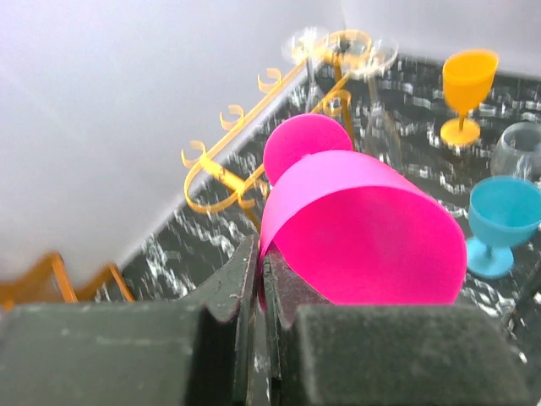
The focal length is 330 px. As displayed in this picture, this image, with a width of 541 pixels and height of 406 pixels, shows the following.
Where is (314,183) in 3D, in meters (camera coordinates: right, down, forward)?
(0.020, -0.008, 0.131)

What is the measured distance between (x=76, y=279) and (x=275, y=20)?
826mm

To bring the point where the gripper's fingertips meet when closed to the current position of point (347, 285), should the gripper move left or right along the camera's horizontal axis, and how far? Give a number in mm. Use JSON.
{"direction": "right", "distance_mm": 44}

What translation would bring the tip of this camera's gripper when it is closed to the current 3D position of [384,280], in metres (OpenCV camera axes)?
(0.060, 0.018, 0.012)

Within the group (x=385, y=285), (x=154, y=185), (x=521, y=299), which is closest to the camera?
(x=385, y=285)

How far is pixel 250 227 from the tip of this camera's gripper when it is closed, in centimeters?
60.9

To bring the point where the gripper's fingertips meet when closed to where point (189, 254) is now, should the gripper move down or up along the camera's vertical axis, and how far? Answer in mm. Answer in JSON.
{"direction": "down", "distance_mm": 95}

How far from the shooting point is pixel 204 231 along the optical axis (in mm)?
800

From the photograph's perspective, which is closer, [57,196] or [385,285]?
[385,285]

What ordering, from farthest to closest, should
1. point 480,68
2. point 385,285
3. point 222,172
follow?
point 480,68 → point 222,172 → point 385,285

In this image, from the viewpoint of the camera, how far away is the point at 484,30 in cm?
75.2

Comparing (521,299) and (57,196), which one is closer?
(521,299)

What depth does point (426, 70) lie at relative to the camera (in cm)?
83.8

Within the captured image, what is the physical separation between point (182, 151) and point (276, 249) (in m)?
0.744

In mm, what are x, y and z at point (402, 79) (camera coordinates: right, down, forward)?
(358, -326, 852)

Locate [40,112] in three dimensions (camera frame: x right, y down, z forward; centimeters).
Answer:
(-41.5, -17.2, 60.9)

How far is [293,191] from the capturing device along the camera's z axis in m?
0.136

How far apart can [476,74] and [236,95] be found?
1.787 feet

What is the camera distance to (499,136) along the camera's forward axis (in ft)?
2.187

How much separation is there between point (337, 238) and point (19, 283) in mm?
778

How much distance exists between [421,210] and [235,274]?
0.091 metres

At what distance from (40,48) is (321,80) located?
2.251 feet

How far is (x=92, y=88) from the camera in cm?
65.0

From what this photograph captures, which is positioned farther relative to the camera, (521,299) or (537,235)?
(537,235)

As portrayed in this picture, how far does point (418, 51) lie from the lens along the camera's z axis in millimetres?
909

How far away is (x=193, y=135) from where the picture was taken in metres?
0.845

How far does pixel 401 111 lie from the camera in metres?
0.792
